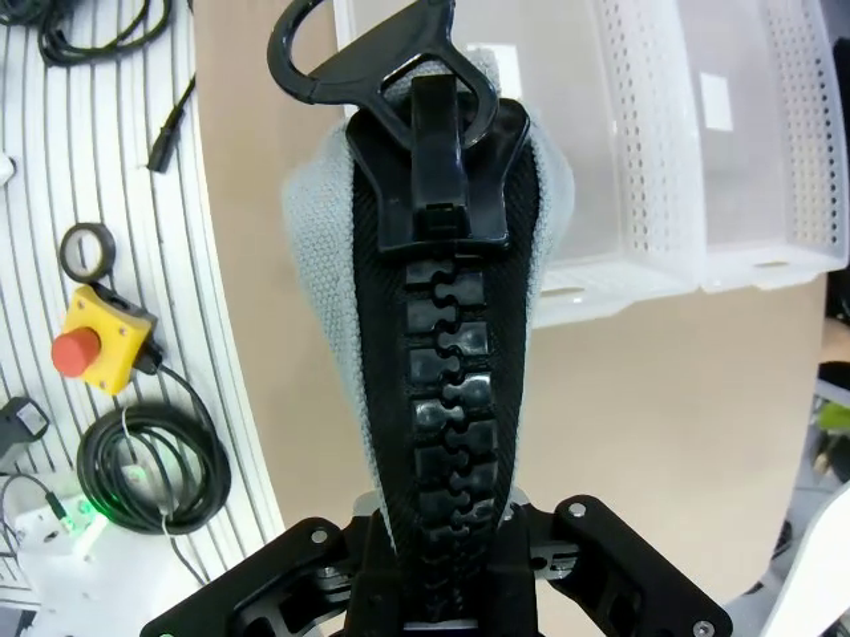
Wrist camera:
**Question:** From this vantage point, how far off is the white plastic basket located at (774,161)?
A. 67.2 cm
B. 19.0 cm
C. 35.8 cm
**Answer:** C

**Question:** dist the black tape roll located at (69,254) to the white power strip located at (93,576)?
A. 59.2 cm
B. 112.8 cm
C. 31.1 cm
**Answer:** C

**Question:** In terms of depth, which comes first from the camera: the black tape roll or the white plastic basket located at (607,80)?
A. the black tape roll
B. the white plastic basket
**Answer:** B

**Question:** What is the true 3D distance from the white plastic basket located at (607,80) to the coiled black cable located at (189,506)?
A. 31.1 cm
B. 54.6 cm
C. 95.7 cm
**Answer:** B

